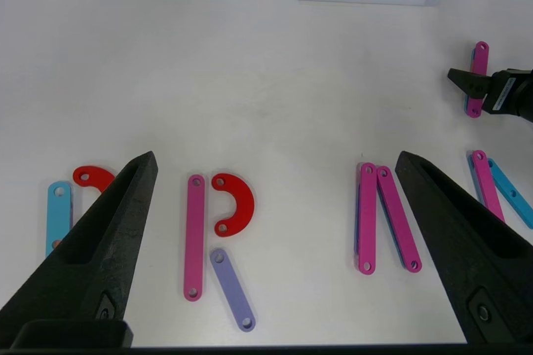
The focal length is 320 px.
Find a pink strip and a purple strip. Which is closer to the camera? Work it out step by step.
Pink strip: at (403, 235), depth ≈ 37.3 cm
Purple strip: at (225, 274), depth ≈ 32.7 cm
Compare the depths: 32.7 < 37.3
Closer to the camera: purple strip
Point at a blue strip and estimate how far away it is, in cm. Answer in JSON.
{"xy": [506, 188], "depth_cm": 42.4}
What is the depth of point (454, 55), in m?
0.472
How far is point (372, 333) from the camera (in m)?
0.349
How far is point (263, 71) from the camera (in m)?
0.399
